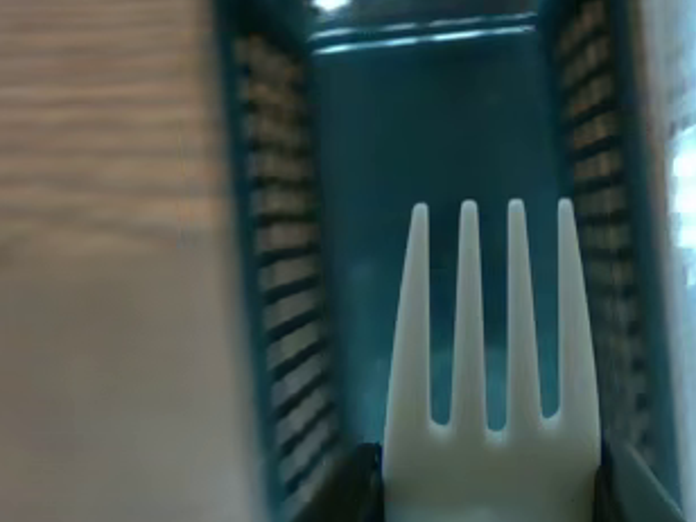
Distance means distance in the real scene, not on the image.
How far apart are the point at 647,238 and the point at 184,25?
208 mm

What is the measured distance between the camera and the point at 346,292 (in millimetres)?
304

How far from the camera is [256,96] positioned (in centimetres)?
23.9

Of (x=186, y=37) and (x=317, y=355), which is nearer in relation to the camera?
(x=317, y=355)

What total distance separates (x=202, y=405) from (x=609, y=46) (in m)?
0.215

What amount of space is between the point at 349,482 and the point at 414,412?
0.013 metres

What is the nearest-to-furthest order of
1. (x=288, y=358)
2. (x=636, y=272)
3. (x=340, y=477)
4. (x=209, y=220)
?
(x=340, y=477)
(x=636, y=272)
(x=288, y=358)
(x=209, y=220)

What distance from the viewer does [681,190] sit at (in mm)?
268

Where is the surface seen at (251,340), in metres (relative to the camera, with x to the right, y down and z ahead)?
(-0.027, 0.023, 0.226)

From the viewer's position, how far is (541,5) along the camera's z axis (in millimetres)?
270

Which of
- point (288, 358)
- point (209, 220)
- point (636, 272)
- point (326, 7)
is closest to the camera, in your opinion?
point (636, 272)

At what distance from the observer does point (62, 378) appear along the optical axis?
328 mm

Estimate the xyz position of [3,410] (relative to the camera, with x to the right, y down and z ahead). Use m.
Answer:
(-0.139, 0.061, 0.332)

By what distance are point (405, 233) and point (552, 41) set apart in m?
0.098

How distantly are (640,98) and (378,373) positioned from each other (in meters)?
0.154

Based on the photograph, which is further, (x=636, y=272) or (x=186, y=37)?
(x=186, y=37)

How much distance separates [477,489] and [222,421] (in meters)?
0.243

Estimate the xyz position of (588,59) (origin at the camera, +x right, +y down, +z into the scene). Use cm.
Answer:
(8.2, -6.9, 23.9)

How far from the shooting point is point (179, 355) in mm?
320

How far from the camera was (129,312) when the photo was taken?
0.322 meters

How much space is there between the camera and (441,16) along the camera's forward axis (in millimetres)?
286

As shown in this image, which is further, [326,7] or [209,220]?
[209,220]

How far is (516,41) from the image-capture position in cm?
29.0
